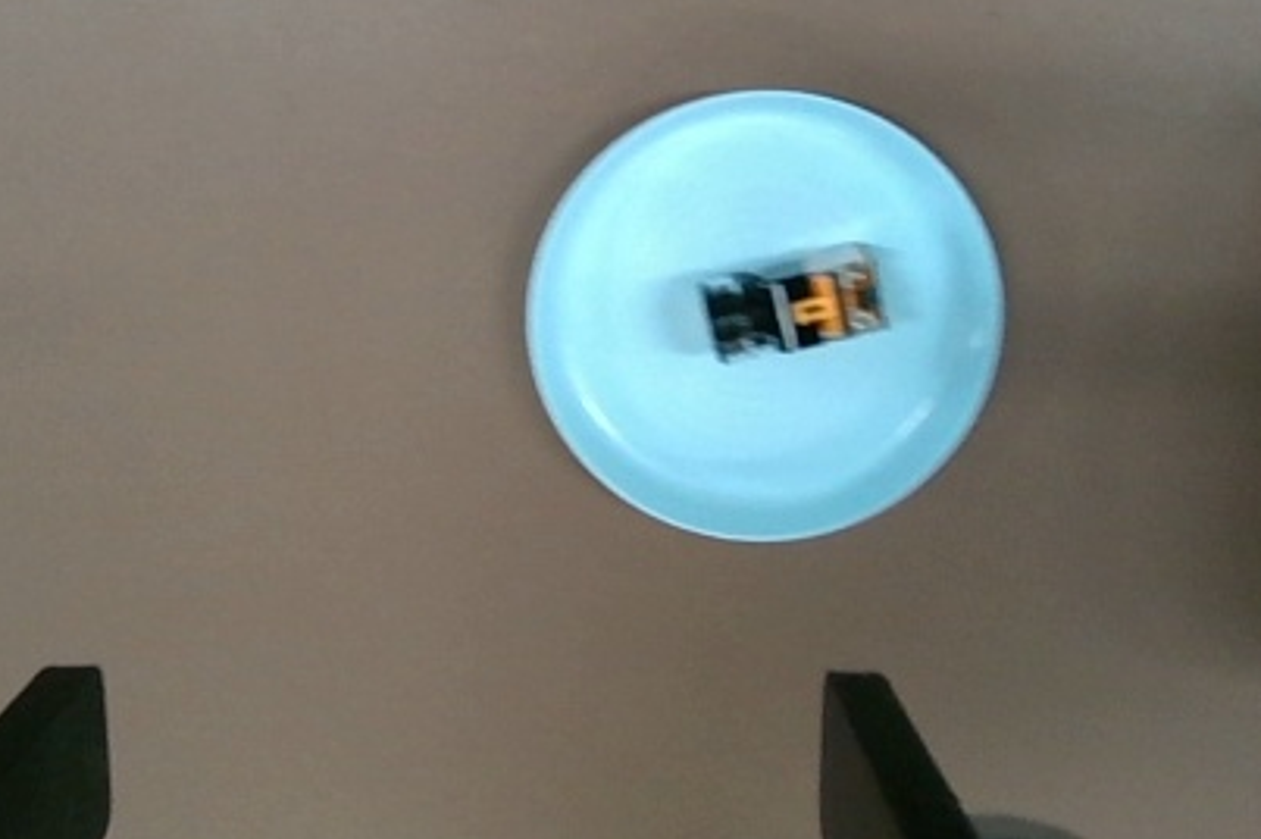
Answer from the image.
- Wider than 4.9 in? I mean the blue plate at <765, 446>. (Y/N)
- Y.
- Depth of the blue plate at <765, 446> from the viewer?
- 0.507 m.
